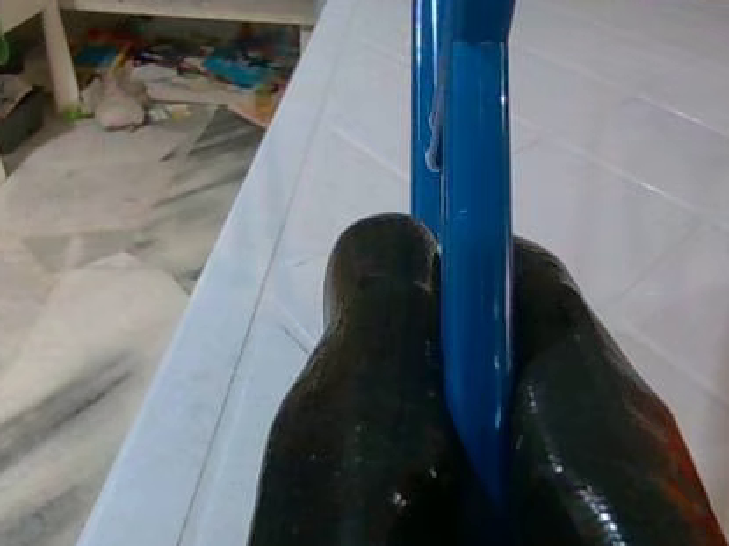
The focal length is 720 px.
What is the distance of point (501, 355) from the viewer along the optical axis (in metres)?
0.066

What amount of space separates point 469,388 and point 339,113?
39.7 centimetres

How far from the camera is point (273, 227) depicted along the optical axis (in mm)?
338

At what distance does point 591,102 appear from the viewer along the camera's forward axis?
482 mm

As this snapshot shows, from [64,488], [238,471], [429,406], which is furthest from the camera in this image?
[64,488]

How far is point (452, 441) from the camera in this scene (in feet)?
0.207

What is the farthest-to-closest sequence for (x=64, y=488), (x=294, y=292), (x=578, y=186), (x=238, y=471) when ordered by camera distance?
(x=64, y=488), (x=578, y=186), (x=294, y=292), (x=238, y=471)

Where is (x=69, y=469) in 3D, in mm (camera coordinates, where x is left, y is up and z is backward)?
(430, -286, -1094)

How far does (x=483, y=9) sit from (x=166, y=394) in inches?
8.33

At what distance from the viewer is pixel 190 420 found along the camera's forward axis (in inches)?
9.64

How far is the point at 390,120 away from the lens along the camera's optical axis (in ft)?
1.444

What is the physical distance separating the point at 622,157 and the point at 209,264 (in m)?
0.251

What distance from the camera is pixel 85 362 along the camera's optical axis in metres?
1.267

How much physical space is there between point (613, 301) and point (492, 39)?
9.83 inches

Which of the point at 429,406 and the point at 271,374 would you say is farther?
the point at 271,374

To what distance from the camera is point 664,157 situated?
419 millimetres

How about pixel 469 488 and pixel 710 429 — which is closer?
pixel 469 488

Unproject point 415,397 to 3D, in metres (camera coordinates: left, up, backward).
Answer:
(-0.005, -0.011, -0.064)

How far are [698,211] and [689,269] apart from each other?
0.192 ft

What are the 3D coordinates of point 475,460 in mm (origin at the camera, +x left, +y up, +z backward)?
(-10, -17, -64)

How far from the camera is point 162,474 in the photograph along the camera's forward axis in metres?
0.228

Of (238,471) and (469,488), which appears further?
(238,471)

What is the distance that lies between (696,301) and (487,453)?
0.275 metres
